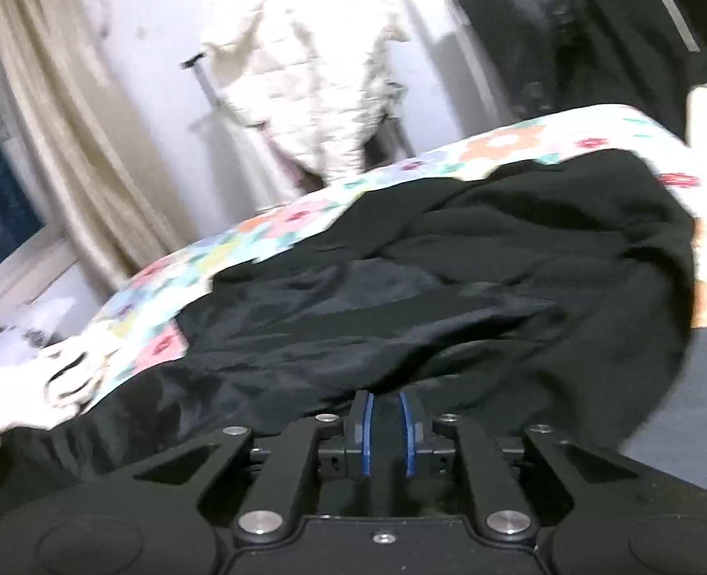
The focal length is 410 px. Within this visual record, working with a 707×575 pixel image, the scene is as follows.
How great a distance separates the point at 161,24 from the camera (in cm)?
132.3

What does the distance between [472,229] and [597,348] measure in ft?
0.78

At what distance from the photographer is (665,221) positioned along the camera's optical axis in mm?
274

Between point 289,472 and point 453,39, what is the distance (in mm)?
1456

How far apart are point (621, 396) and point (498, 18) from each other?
1.00m

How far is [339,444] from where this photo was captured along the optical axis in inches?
3.59

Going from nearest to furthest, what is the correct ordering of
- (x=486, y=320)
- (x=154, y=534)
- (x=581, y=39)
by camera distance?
(x=154, y=534) < (x=486, y=320) < (x=581, y=39)

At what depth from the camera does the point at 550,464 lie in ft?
0.22

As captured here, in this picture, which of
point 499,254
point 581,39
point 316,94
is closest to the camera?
point 499,254

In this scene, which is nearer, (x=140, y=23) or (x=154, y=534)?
(x=154, y=534)

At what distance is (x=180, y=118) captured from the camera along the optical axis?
155.4cm

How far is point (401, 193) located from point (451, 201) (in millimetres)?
86

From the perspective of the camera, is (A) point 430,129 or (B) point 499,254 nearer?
(B) point 499,254

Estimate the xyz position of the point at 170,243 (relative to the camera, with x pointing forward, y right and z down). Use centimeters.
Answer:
(157.0, -74.3, -18.2)

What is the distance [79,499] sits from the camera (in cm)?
5.4

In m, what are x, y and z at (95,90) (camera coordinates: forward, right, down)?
(1.337, -1.069, -0.817)

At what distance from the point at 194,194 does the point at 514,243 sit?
65.84 inches

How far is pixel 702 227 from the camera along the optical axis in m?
0.30

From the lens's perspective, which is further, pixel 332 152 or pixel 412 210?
pixel 332 152

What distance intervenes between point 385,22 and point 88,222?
118.9 centimetres

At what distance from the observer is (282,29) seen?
0.94m

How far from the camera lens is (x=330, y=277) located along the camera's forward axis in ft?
1.35

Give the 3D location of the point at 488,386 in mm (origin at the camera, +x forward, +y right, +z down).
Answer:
(195, 67, 49)
